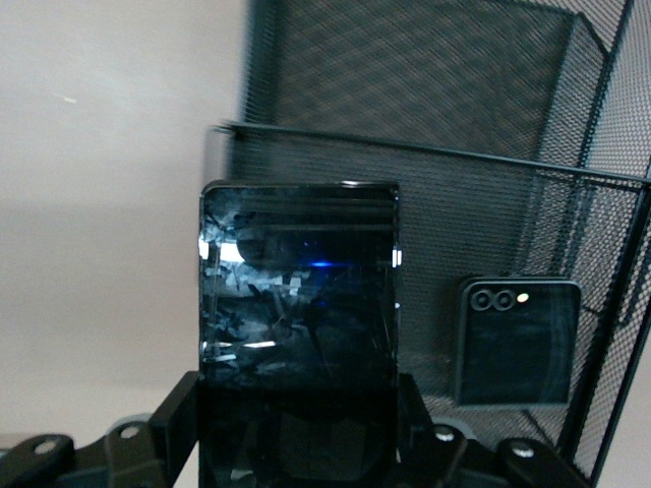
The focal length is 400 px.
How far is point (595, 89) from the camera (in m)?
0.285
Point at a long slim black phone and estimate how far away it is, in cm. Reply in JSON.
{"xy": [298, 286], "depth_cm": 13.9}
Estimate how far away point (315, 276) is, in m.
0.139
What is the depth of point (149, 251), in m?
0.348
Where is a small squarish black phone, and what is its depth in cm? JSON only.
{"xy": [520, 340], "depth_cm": 22.9}
